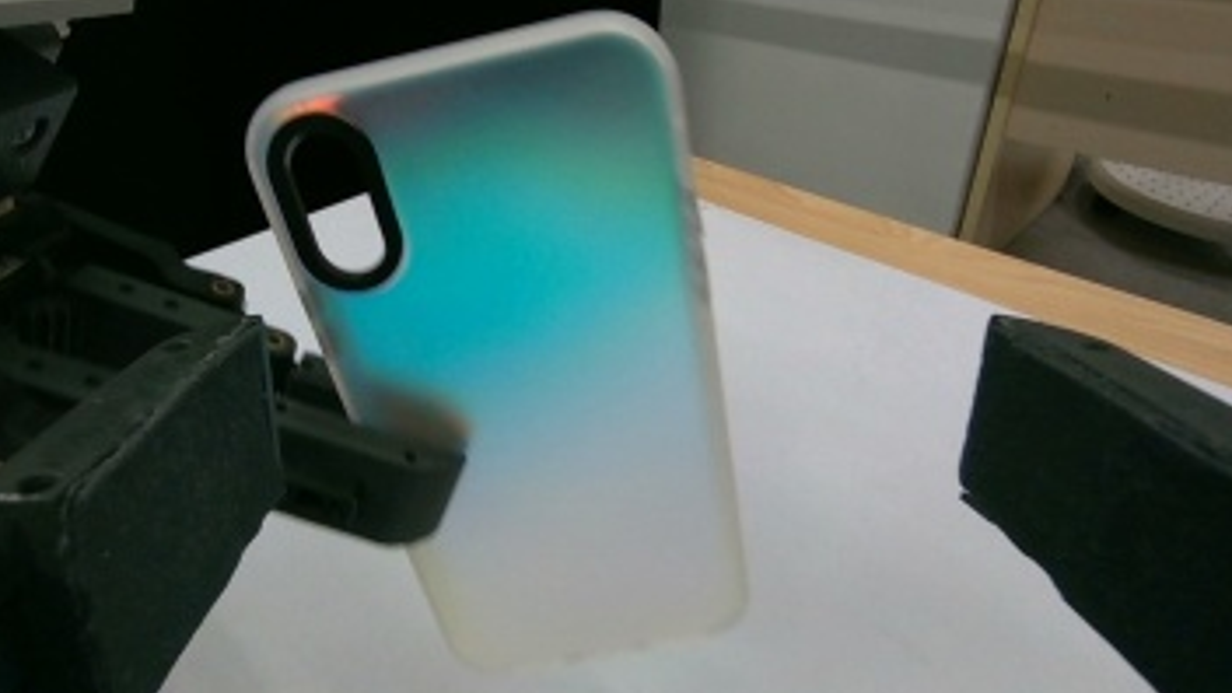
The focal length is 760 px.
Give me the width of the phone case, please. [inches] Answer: 2.8 inches
